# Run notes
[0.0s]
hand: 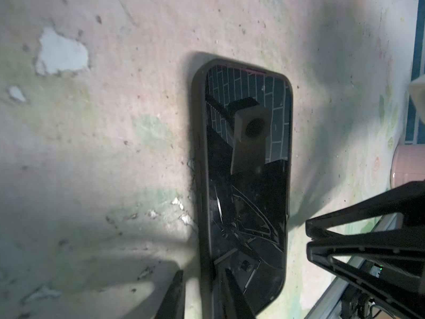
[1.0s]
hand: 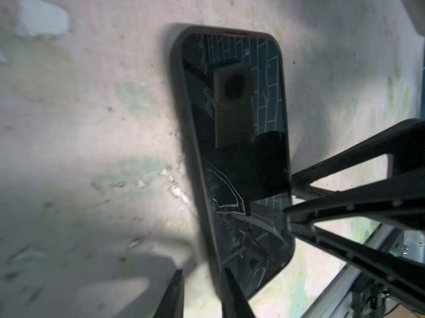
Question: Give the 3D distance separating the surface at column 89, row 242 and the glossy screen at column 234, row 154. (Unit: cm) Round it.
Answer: 8cm

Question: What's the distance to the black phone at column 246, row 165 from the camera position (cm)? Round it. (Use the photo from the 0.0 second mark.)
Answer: 10cm

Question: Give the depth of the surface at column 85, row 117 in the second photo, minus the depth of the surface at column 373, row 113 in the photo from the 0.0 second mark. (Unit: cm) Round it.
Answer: -20cm

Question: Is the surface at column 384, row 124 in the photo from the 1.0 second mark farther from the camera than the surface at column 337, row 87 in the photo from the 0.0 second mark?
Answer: yes

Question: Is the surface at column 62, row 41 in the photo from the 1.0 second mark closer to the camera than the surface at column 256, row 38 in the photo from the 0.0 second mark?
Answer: yes

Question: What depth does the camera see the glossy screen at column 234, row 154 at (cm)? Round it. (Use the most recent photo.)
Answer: 10cm

